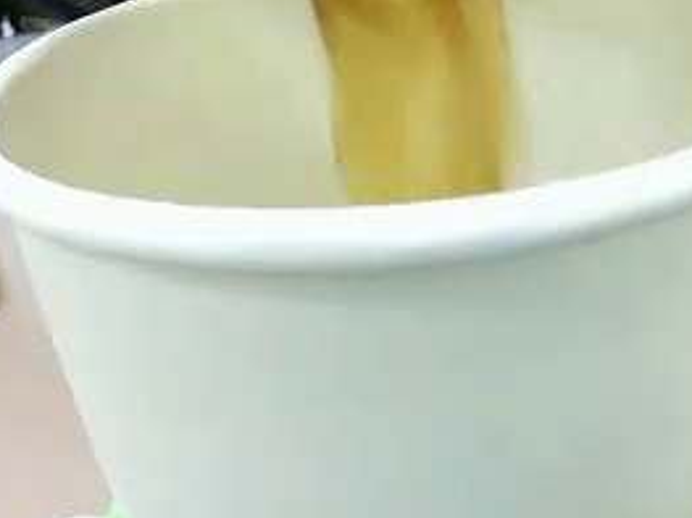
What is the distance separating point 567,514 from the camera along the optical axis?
0.247 feet

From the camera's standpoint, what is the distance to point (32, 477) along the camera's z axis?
1.151 ft

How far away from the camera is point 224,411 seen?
0.071 meters

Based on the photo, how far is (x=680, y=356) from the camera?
0.072 meters
